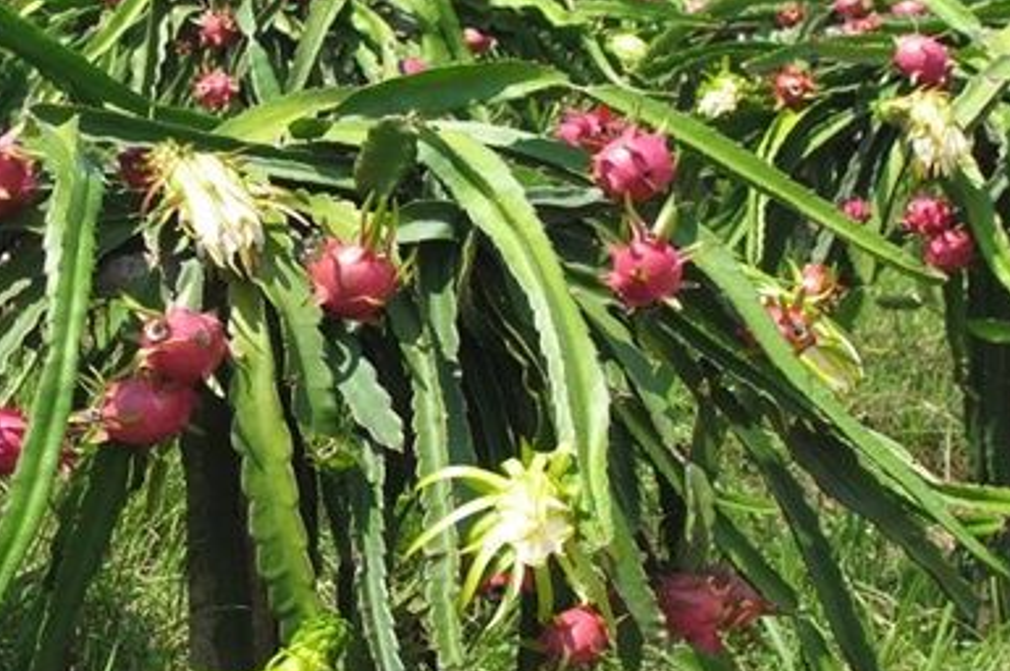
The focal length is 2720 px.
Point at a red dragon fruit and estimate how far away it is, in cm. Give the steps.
Pixel: (707, 606)
Edges: (659, 604), (769, 612)
Apparent span = sqrt((769 - 659)^2 + (612 - 604)^2) = 110 px
True span ≈ 11.1 cm
Distance = focal length * true span / apparent span = 2720 * 11.1 / 110 = 274.5 cm
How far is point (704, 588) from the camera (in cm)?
274.0
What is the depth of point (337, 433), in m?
2.707
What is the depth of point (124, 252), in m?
2.891
